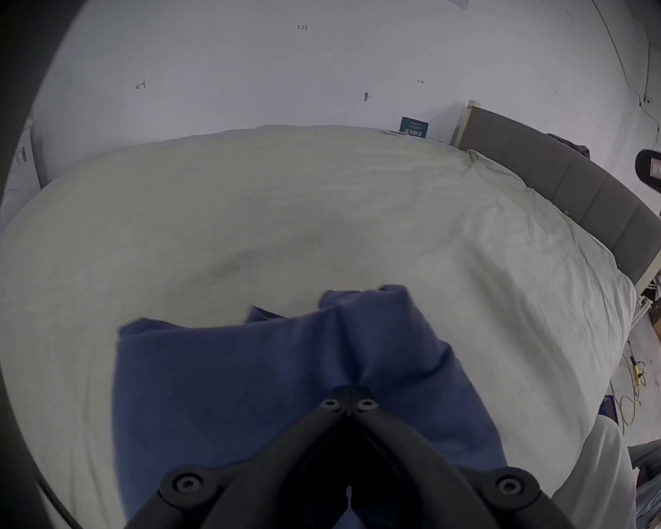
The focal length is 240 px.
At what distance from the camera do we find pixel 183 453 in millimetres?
93

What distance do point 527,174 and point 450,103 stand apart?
615 mm

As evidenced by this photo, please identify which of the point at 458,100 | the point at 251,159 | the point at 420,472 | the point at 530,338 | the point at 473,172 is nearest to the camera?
the point at 420,472

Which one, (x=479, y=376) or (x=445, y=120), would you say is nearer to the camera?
(x=479, y=376)

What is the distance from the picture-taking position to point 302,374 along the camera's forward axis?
0.137m

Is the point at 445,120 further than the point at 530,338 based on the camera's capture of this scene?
Yes

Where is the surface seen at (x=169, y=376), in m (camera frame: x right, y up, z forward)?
(-0.109, -0.070, 0.121)

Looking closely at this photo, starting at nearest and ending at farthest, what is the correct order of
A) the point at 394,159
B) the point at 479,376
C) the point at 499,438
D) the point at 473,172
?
the point at 499,438 → the point at 479,376 → the point at 394,159 → the point at 473,172

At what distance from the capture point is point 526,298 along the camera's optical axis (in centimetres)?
25.5

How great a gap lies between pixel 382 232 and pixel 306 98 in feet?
2.924

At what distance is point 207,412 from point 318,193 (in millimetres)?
324

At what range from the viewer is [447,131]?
1.136 metres

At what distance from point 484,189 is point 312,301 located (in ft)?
2.156

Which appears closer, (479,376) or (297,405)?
(297,405)

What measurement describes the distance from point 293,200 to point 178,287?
20.1cm

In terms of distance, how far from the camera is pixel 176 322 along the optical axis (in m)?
0.167

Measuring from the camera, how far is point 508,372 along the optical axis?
0.169 m

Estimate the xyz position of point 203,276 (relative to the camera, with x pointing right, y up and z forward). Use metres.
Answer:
(-0.123, -0.010, 0.206)

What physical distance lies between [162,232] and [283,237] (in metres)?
0.159

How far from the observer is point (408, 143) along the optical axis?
2.818ft

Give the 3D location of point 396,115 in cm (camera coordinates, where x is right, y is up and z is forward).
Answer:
(31.6, 76.5, 101.4)

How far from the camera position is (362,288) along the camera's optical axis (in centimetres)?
22.4

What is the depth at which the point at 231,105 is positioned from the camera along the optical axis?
0.778 m
